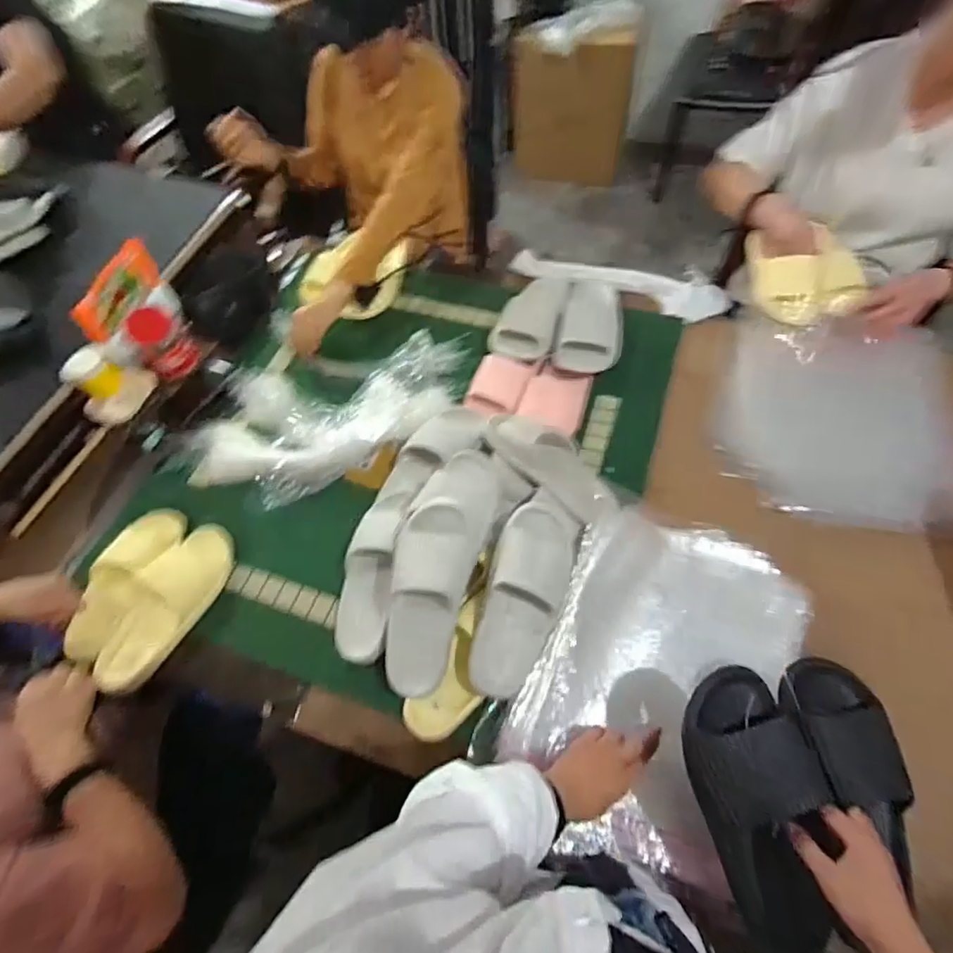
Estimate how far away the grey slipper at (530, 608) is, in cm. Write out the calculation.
Opposite edges: (548, 495), (497, 699)
Real span across the view ≈ 29.3 cm
Span in pixels = √((548 - 497)² + (699 - 495)²) = 210 px
Focal length ≈ 550 px
Depth = focal length × real span / span in pixels = 550 × 29.3 / 210 = 76.7 cm
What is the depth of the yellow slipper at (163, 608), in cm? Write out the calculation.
Opposite edges: (223, 528), (96, 683)
Real span across the view ≈ 31.5 cm
Span in pixels = √((223 - 96)² + (683 - 528)²) = 200 px
Depth = focal length × real span / span in pixels = 550 × 31.5 / 200 = 86.6 cm
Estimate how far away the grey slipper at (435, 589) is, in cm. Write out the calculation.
Opposite edges: (473, 449), (393, 691)
Real span across the view ≈ 36.4 cm
Span in pixels = √((473 - 393)² + (691 - 449)²) = 255 px
Depth = focal length × real span / span in pixels = 550 × 36.4 / 255 = 78.5 cm
